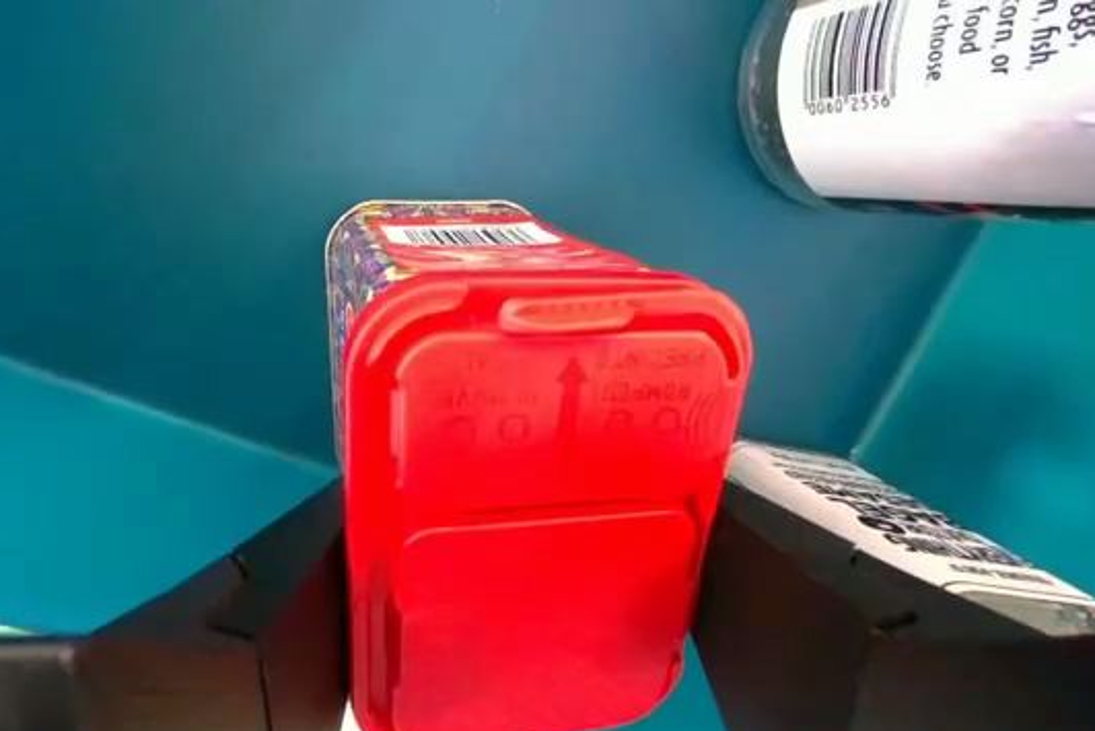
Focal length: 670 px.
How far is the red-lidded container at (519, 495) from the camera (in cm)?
7.7
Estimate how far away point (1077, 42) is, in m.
0.090
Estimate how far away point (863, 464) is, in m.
0.186
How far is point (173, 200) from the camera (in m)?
0.137
